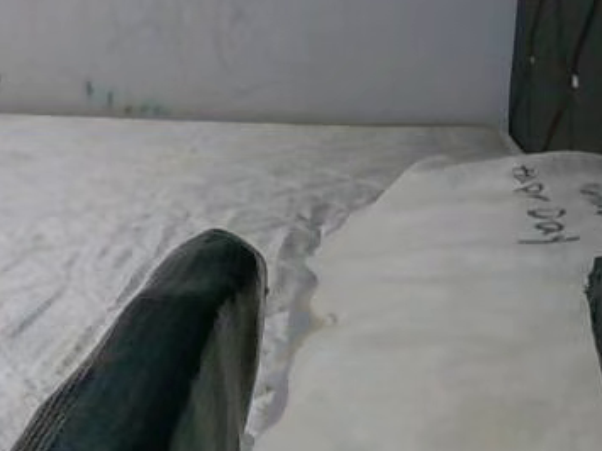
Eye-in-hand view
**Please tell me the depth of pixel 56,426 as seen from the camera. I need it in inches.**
It's about 2.5 inches away.

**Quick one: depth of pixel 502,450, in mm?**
236 millimetres from the camera.

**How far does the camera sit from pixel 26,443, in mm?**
About 64 millimetres from the camera.

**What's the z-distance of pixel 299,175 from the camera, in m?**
It's 1.059 metres away.

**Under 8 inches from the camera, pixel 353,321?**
No

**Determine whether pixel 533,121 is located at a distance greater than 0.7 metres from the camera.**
Yes

